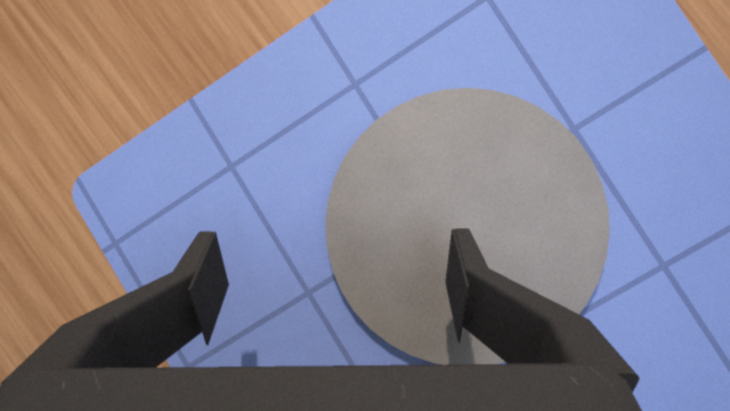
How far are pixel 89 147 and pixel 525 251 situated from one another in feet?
0.561

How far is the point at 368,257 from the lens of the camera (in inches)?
6.42

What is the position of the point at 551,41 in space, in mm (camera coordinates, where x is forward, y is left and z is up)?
(159, -65, 57)

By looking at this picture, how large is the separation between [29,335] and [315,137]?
142 millimetres

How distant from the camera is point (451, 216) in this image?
0.524 ft

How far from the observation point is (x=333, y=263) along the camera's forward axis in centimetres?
16.4

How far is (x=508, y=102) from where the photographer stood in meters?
0.157

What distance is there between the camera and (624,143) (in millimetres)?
157

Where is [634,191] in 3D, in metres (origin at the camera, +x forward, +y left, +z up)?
(0.157, -0.093, 0.005)

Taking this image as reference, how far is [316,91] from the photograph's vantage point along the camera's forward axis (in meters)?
0.168

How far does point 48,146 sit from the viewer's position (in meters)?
0.182

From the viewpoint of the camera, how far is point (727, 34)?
15.4 cm

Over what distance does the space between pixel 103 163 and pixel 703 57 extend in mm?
221

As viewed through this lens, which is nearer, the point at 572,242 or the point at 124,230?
the point at 572,242

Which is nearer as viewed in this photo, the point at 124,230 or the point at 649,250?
the point at 649,250

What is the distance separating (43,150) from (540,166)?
0.191 metres
